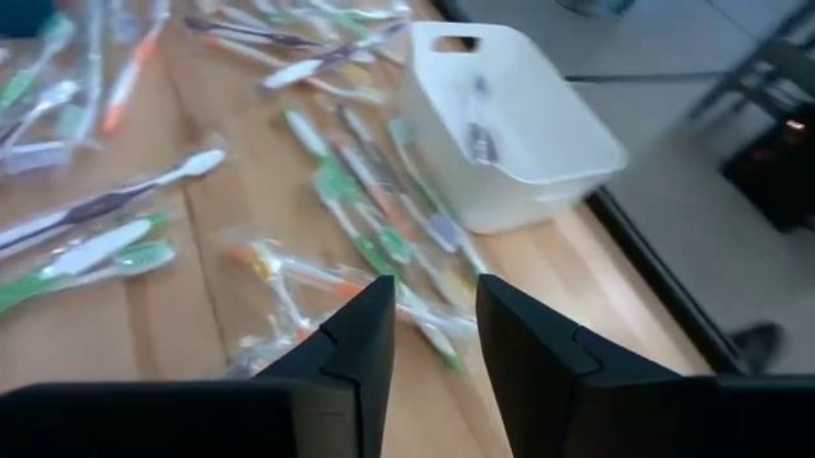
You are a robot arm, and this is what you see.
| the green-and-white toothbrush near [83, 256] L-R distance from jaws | 0.197 m to the left. |
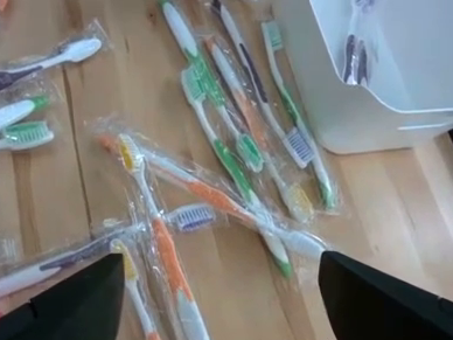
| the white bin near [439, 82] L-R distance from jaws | 0.211 m to the right. |
